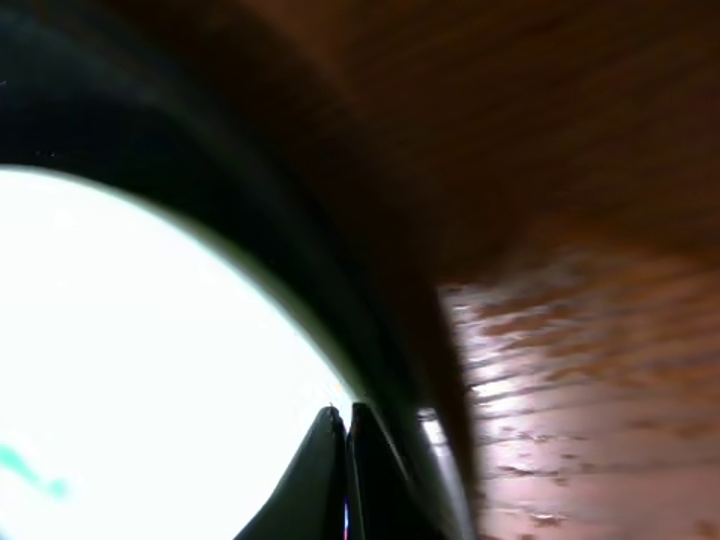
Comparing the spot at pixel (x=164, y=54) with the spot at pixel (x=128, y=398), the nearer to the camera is the spot at pixel (x=164, y=54).
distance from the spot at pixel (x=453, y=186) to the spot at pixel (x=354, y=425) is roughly 5.4 cm
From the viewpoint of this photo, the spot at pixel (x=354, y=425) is 8.3 cm away.
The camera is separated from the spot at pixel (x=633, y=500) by 12.1 cm.
